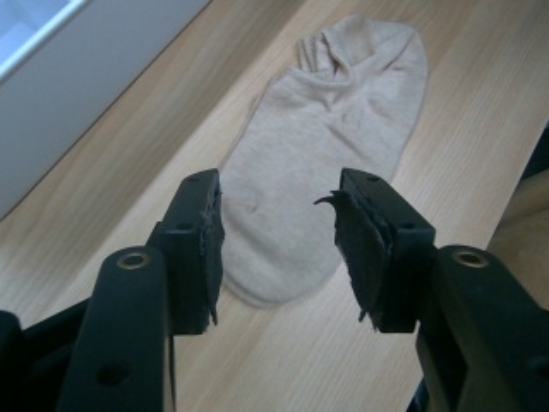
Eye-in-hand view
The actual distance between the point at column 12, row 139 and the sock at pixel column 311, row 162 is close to 0.14 meters.
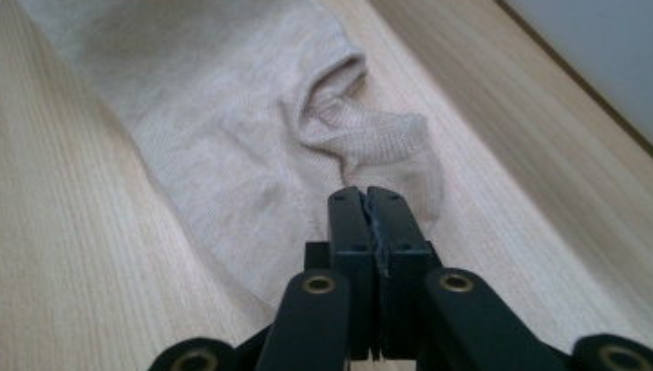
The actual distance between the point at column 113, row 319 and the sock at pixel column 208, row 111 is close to 0.08 meters.
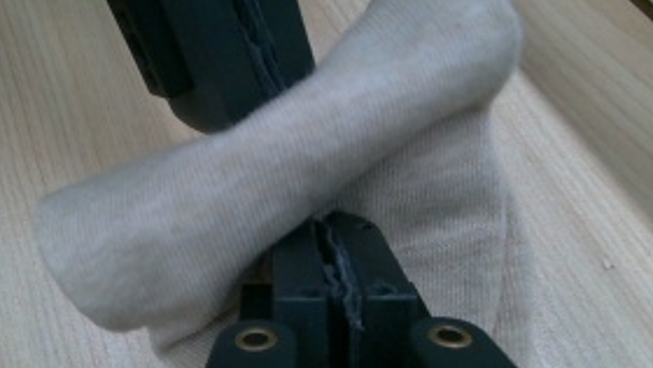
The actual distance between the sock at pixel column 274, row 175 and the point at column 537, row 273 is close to 0.08 meters.
